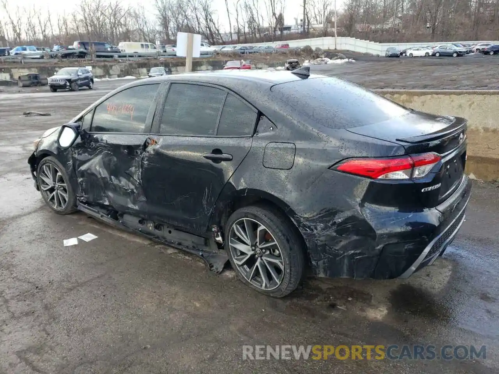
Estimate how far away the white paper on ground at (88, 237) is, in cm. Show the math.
Edges: (77, 237), (97, 237)
Actual span ≈ 22.5 cm
Apparent span = 97 - 77 = 20 px
Focal length ≈ 400 px
Distance from the camera = focal length × actual span / apparent span = 400 × 22.5 / 20 = 450.0 cm
